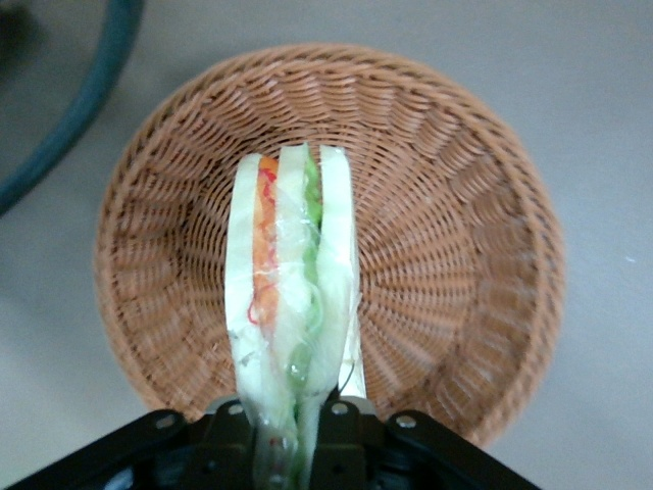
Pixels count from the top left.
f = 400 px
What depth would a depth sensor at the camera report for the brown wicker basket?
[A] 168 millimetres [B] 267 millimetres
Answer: B
